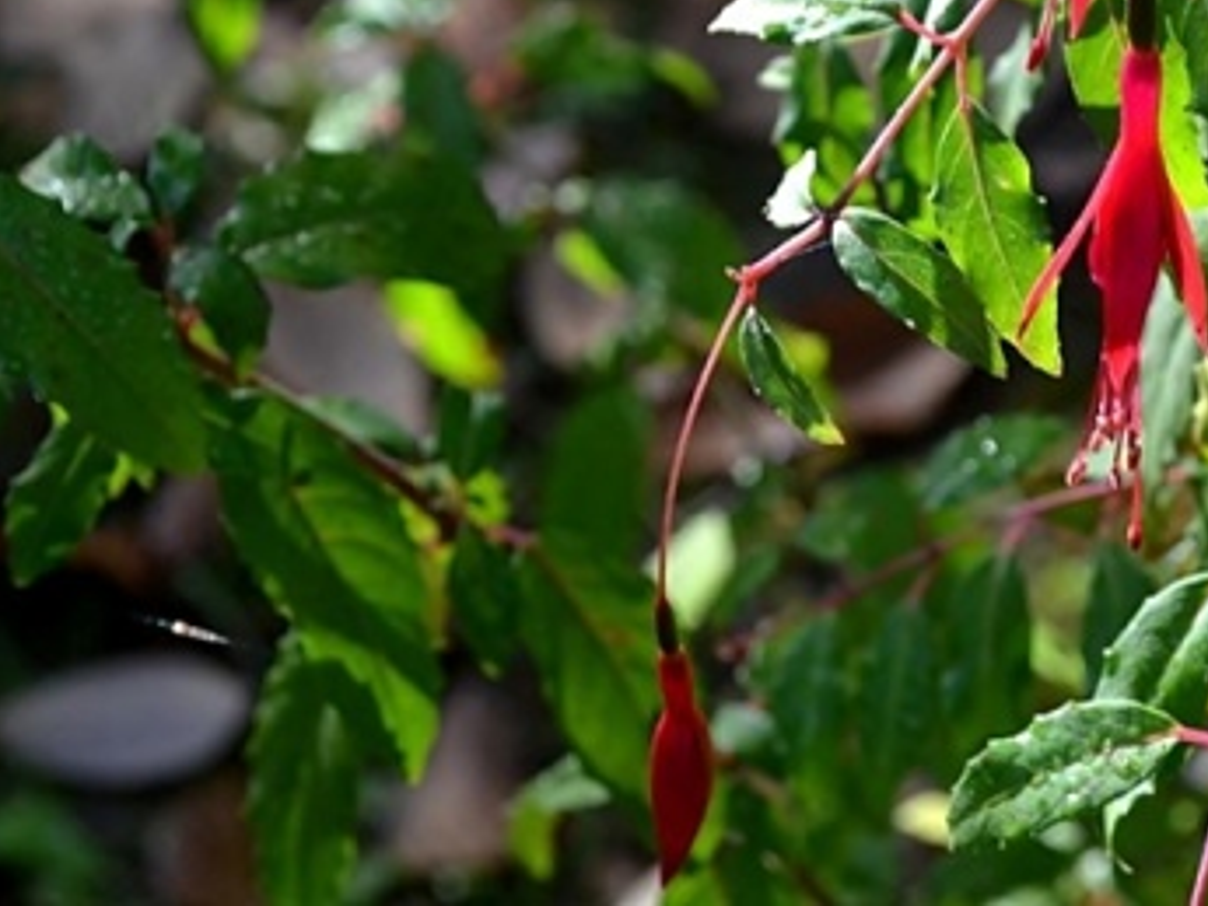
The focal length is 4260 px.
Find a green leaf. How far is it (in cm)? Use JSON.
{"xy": [334, 564], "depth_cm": 46.8}
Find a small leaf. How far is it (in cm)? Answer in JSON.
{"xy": [61, 316], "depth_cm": 42.4}
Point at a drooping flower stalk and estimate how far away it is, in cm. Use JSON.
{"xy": [1132, 257], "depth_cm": 36.4}
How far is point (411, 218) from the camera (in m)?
0.48
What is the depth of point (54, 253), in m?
0.43
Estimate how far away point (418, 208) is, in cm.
48.2
